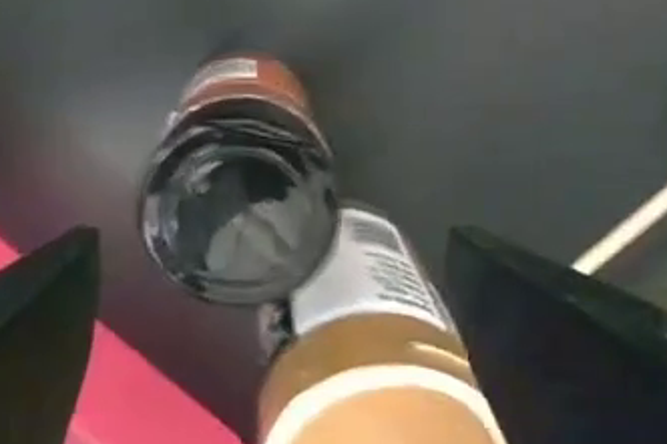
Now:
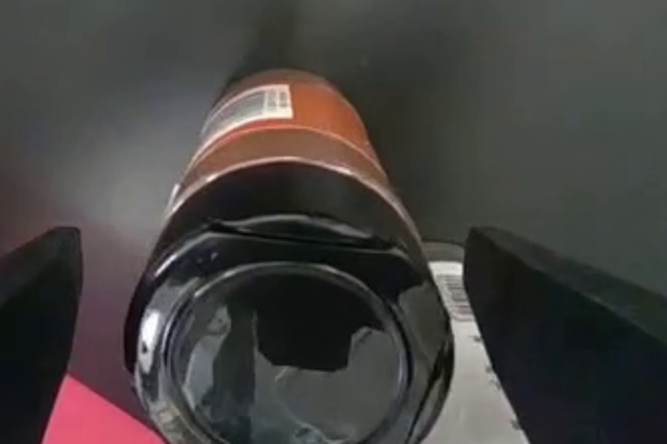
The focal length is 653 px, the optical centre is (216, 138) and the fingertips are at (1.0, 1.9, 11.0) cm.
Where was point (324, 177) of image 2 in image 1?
[276, 109]
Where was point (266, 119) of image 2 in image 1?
[236, 79]
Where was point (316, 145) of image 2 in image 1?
[273, 94]
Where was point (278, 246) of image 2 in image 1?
[242, 139]
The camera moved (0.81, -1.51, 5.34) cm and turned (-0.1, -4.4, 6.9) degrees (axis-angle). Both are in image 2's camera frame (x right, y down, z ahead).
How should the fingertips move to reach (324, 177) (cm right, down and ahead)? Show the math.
Match in image 1: (276, 109)
Lens distortion: small
Without the rotation = (276, 109) rotated by (0.1, 4.4, -6.9) degrees = (323, 97)
Shift in y = 97 − 177 = -80 px
Pixels from centre = 97 − 138 = -41 px
Depth = (focal length × move down − pixels from centre × move ahead) ÷ shift = (653 × (-1.51) − (-41) × 5.34) ÷ (-80) = (-986.03 − (-218.94)) ÷ (-80) = -767.09 ÷ (-80) = 9.6 cm
Right of the camera = (x − centre x) × depth ÷ focal length = (324 − 216) × 9.6 ÷ 653 = 1.6 cm
Down from the camera = (y − centre y) × depth ÷ focal length = (177 − 138) × 9.6 ÷ 653 = 0.6 cm
Offset = (right, down, depth) − fingertips = (1.6, 0.6, 9.6) − (1.0, 1.9, 11.0) = (0.6, -1.3, -1.4) cm
Is that point where the fingertips would close? maybe
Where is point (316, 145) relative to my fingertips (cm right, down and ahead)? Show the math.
Match in image 1: (273, 94)
Lens distortion: small
Without the rotation = (273, 94) rotated by (0.1, 4.4, -6.9) degrees = (318, 83)
Shift in y = 83 − 145 = -62 px
Pixels from centre = 83 − 138 = -55 px
Depth = (focal length × move down − pixels from centre × move ahead) ÷ shift = (653 × (-1.51) − (-55) × 5.34) ÷ (-62) = (-986.03 − (-293.7)) ÷ (-62) = -692.33 ÷ (-62) = 11.2 cm
Right of the camera = (x − centre x) × depth ÷ focal length = (316 − 216) × 11.2 ÷ 653 = 1.7 cm
Down from the camera = (y − centre y) × depth ÷ focal length = (145 − 138) × 11.2 ÷ 653 = 0.1 cm
Offset = (right, down, depth) − fingertips = (1.7, 0.1, 11.2) − (1.0, 1.9, 11.0) = (0.7, -1.8, 0.2) cm
Is that point where the fingertips would close? maybe
